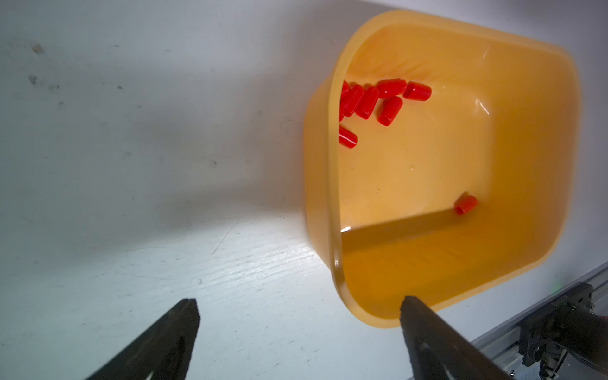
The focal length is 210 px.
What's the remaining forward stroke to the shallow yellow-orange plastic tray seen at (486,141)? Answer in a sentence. The remaining forward travel before the fingers are even with the shallow yellow-orange plastic tray is 16.6 cm.
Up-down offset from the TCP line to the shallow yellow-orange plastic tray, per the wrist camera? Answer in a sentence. The TCP, moving up or down in the tool frame to center on the shallow yellow-orange plastic tray, needs to go 2.5 cm up.
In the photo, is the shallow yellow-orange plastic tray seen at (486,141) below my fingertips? No.
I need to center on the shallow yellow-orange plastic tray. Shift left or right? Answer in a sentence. From the hand's current position, the shallow yellow-orange plastic tray is to the right.
